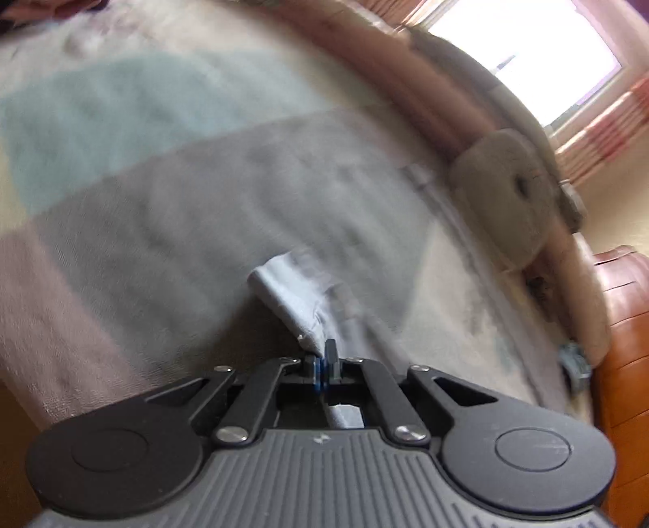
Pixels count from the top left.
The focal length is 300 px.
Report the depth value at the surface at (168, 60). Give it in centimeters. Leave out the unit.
26.1
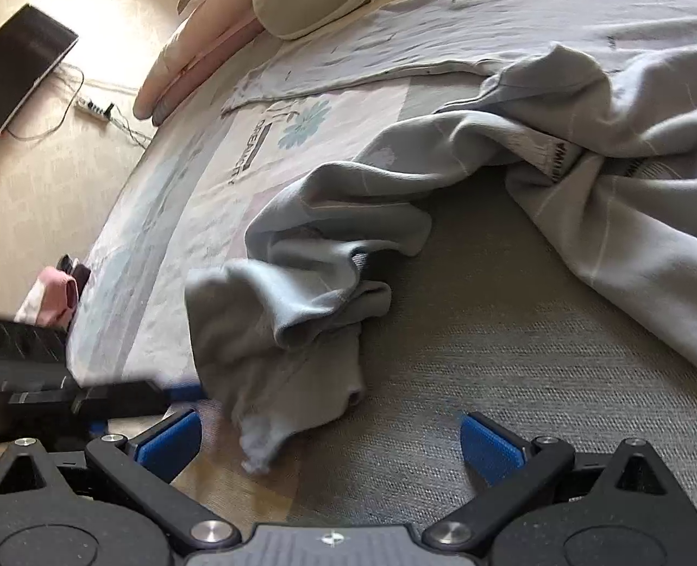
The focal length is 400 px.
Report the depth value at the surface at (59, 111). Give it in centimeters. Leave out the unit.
146.2
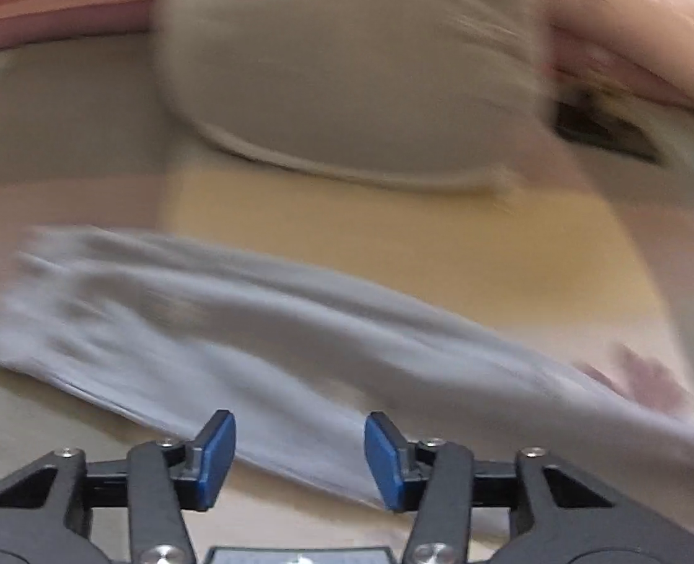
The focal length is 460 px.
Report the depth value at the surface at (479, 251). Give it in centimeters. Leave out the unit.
29.2
